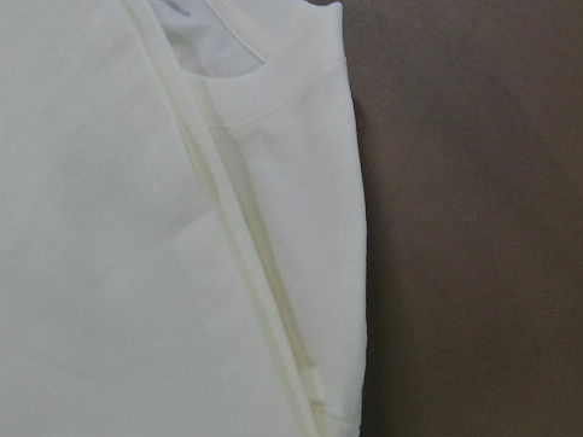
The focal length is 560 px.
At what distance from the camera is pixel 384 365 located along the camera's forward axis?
0.21 metres

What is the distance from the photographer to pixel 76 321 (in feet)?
0.80

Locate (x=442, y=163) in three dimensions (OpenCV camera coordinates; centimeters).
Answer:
(5.9, -2.2, 21.8)

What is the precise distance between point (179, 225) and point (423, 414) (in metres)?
0.12

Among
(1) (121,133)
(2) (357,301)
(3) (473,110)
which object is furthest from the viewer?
(1) (121,133)

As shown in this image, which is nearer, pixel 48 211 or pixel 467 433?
pixel 467 433

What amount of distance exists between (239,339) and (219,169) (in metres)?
0.07

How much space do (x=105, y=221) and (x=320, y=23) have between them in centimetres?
12.6

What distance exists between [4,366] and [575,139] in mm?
255

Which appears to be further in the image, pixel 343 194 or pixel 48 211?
pixel 48 211

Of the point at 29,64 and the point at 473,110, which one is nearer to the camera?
the point at 473,110

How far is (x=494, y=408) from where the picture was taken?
20.6 centimetres

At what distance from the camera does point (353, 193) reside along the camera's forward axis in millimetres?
213

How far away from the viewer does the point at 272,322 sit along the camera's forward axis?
0.21m

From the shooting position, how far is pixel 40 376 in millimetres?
243

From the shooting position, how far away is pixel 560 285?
205 millimetres

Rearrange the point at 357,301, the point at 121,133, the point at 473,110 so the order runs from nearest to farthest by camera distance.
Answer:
the point at 357,301 < the point at 473,110 < the point at 121,133

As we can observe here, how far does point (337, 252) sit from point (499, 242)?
6.2cm

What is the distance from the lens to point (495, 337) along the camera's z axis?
20.8 cm

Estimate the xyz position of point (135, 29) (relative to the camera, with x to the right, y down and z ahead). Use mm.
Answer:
(-71, -86, 252)

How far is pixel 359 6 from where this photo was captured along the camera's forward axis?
233 millimetres

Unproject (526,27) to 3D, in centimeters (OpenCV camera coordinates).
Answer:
(9.2, -7.5, 21.7)

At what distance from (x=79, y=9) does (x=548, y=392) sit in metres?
0.26
